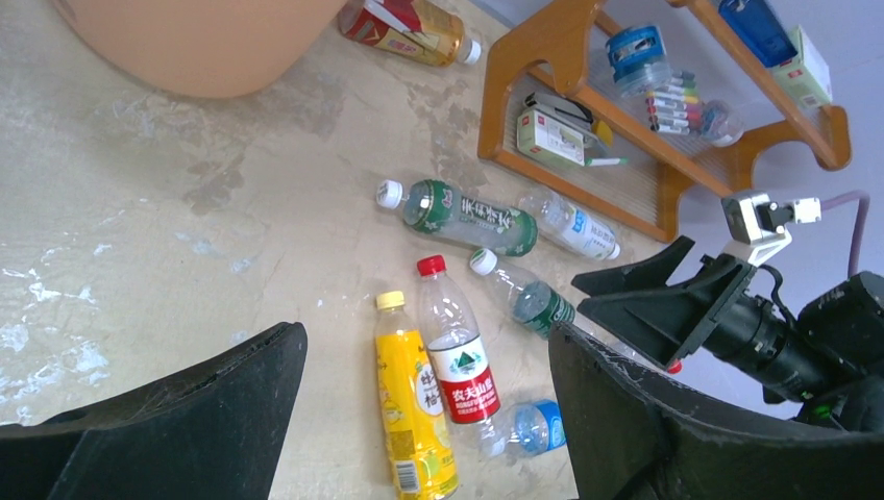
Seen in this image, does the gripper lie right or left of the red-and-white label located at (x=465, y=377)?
left
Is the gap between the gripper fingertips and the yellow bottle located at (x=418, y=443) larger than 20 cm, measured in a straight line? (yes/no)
yes
